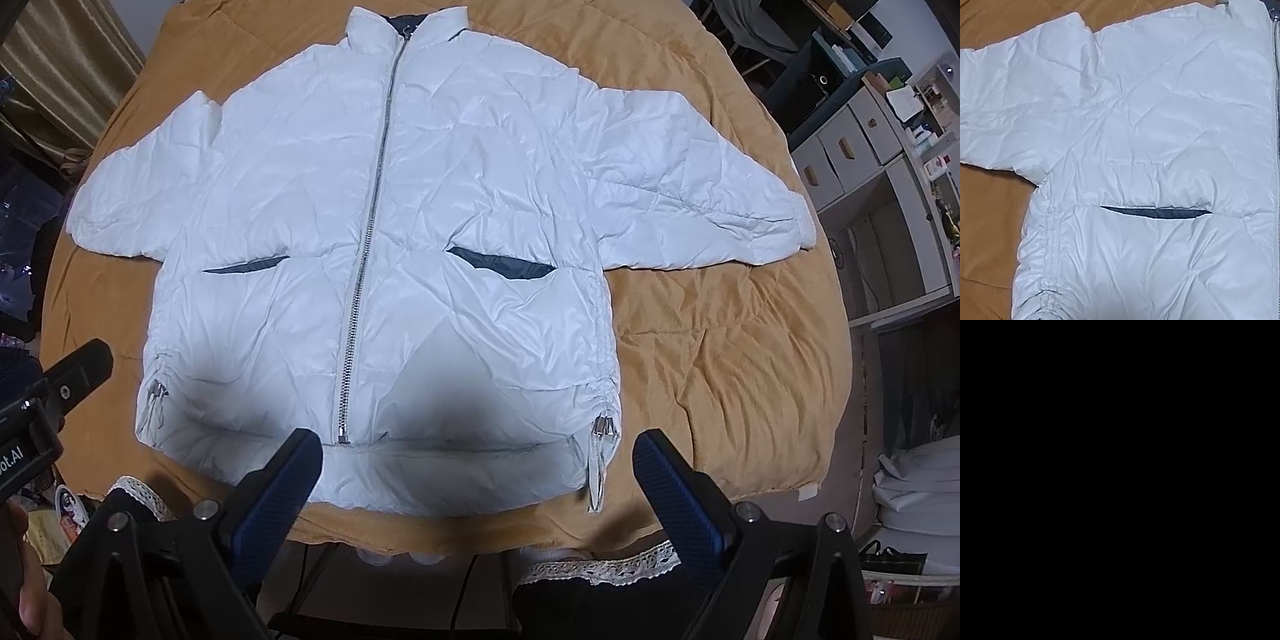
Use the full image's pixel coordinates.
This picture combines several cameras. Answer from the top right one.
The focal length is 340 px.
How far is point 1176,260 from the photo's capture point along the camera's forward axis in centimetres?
36.5

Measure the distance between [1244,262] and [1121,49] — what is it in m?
0.39

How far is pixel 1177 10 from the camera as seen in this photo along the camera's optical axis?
0.58 meters

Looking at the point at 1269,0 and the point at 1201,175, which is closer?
the point at 1201,175

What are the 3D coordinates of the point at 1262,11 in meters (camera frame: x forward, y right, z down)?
(0.567, 0.254, -0.303)

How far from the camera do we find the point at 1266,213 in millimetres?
389

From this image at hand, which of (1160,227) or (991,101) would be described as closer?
(1160,227)

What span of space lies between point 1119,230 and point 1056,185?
0.11 meters

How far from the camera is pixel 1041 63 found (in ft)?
1.78

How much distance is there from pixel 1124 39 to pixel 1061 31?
0.11 meters

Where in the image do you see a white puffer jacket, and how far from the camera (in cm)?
(1191, 171), 42.6 cm

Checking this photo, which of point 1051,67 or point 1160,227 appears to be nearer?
point 1160,227

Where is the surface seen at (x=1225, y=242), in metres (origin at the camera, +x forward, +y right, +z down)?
(0.371, 0.123, 0.096)

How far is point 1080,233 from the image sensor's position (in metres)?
0.40

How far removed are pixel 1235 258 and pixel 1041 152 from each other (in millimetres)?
295

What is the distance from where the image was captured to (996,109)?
0.51m

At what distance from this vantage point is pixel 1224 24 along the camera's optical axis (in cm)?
55.7

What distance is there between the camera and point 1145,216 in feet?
1.36
